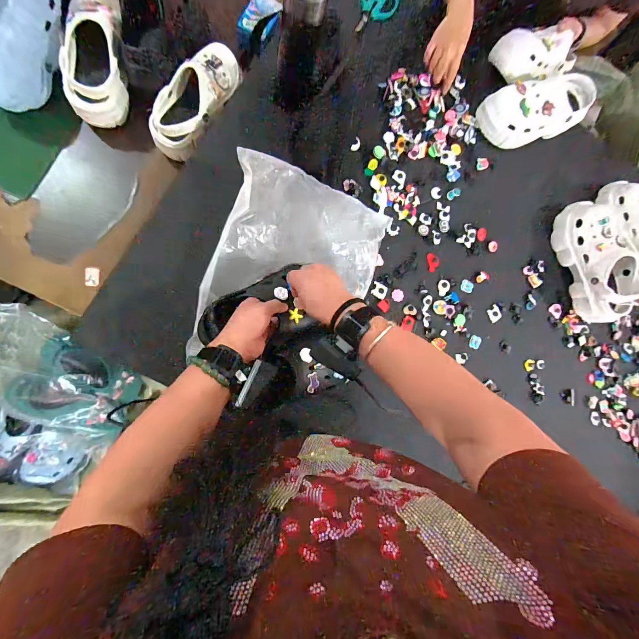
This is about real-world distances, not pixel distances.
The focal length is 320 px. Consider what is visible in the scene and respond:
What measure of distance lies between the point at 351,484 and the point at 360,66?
0.774m

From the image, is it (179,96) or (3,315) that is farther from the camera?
(3,315)

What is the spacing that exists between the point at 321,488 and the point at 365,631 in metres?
0.093

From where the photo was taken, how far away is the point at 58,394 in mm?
757

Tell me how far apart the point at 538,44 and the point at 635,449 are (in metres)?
0.921

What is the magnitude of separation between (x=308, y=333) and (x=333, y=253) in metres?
0.167

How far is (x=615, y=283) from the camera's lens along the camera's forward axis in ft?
2.284

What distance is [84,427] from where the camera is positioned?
31.43 inches

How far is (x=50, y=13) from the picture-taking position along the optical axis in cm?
56.6

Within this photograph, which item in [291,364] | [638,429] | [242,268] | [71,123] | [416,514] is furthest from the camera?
[638,429]

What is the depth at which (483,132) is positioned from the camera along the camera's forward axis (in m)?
0.702

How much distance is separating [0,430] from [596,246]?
1429 mm

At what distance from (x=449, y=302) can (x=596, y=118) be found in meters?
0.886

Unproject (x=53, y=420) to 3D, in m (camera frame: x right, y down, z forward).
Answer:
(-0.645, 0.244, 0.770)

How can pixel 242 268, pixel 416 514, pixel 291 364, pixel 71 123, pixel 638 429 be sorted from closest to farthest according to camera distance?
pixel 416 514, pixel 291 364, pixel 242 268, pixel 71 123, pixel 638 429

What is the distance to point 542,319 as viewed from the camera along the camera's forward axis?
0.718 metres

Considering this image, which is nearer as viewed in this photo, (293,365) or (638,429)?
(293,365)

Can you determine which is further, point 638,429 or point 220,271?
point 638,429

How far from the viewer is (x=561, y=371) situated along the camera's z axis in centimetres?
70.9

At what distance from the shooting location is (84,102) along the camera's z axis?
595mm

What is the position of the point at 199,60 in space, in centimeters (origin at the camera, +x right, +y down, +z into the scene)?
(-23.1, -49.9, 61.2)

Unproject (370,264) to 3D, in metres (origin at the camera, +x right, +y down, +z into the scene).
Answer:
(0.096, -0.104, 0.603)

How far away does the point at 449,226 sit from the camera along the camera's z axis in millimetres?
684
